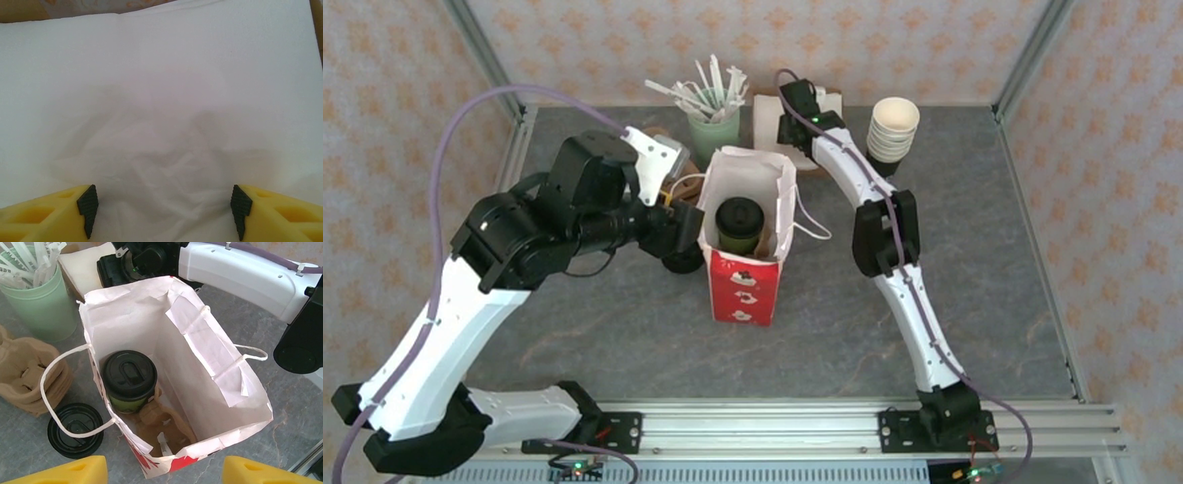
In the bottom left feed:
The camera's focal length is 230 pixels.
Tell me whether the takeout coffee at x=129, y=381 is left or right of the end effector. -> left
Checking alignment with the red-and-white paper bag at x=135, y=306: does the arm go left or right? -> left
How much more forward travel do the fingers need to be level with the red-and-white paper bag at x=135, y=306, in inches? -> 9.6 in
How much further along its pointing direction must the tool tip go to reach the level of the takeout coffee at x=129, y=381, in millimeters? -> 241 mm
